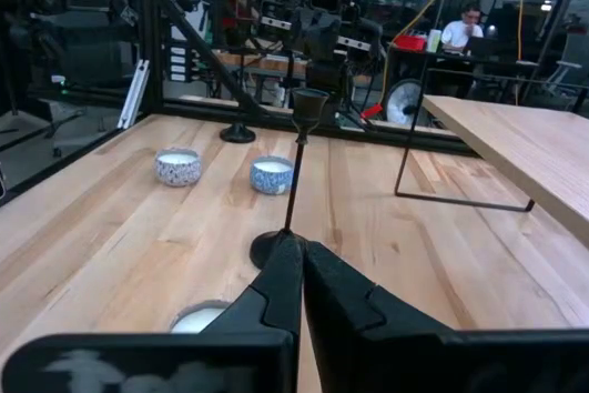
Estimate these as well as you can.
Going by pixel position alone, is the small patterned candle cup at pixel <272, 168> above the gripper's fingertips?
yes

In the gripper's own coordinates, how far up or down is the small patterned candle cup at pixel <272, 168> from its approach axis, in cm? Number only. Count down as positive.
7.8

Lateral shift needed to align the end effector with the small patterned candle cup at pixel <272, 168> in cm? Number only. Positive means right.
-1.4

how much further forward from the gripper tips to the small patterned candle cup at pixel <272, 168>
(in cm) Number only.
38.4

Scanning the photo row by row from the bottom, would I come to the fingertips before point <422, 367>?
no

